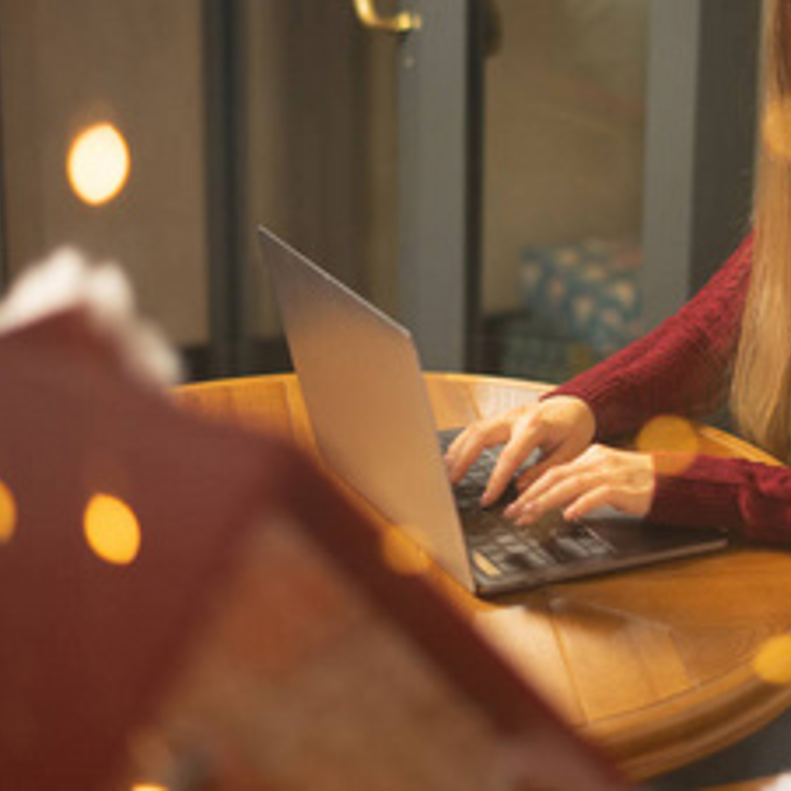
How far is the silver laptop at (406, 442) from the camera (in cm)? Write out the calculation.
Opposite edges: (255, 236), (721, 548)
Actual size ≈ 40.2 cm
Apparent size = √((721 - 255)² + (548 - 236)²) = 561 px
Focal length ≈ 1690 px
Depth = focal length × actual size / apparent size = 1690 × 40.2 / 561 = 121.1 cm
